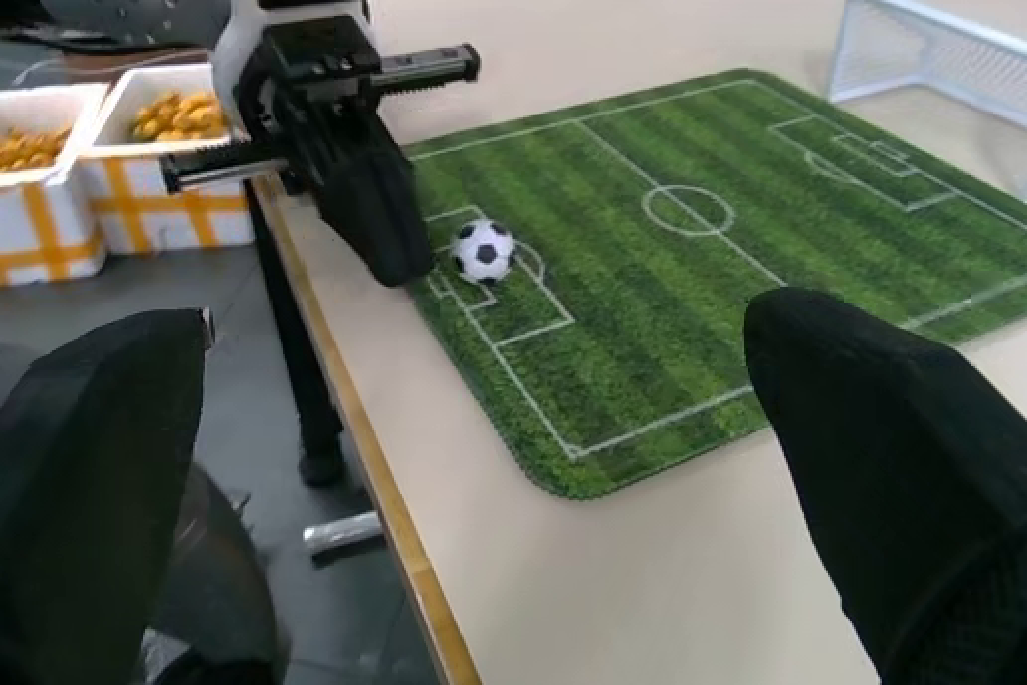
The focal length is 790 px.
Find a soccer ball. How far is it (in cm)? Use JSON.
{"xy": [482, 245], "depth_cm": 27.0}
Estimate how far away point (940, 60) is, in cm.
38.6
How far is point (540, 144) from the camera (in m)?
0.36
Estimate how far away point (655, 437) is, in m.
0.22
